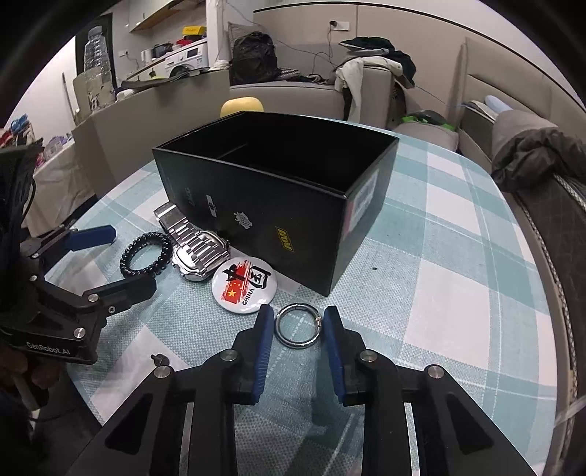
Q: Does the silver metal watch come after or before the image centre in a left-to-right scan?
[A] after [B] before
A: [B] before
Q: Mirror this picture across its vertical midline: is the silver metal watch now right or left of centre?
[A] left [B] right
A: [B] right
